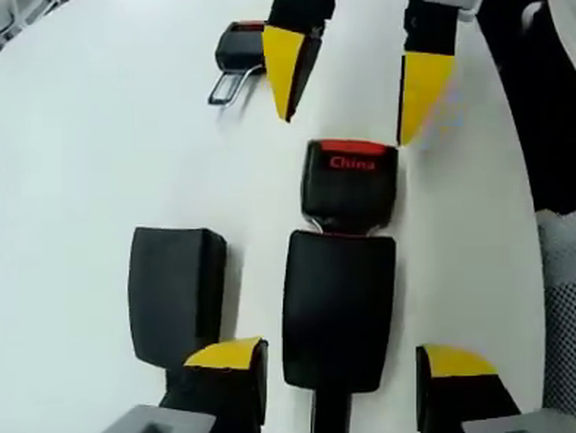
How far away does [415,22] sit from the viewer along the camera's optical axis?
103 millimetres

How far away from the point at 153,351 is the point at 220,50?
0.21m

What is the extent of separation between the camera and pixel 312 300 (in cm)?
12.9

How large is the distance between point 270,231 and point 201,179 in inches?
2.27

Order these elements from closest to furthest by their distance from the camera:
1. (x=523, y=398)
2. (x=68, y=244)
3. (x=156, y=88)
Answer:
(x=523, y=398)
(x=68, y=244)
(x=156, y=88)

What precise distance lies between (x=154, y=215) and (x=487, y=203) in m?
0.21

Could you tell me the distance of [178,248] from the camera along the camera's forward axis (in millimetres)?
147

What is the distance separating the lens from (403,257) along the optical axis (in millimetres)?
157

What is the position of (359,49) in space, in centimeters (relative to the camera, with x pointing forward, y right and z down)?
(21.4, 5.3, -13.1)

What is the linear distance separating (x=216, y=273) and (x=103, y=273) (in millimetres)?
91

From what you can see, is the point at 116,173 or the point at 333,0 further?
the point at 116,173

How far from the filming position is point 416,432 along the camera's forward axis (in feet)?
0.40

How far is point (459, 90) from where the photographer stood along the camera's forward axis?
18.9cm

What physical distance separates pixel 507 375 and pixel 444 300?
0.201ft

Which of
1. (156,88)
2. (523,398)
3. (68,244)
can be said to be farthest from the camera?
(156,88)

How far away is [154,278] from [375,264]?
10.7 cm

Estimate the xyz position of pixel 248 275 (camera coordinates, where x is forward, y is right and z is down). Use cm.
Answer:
(16.6, -2.2, 3.2)

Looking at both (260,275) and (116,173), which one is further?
(116,173)

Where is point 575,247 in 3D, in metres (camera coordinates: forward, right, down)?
(0.119, 0.161, 0.022)

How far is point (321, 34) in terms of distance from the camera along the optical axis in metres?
0.14

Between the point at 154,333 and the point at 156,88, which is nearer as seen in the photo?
the point at 154,333

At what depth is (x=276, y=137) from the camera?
19.4 cm

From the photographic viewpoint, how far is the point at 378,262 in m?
0.13
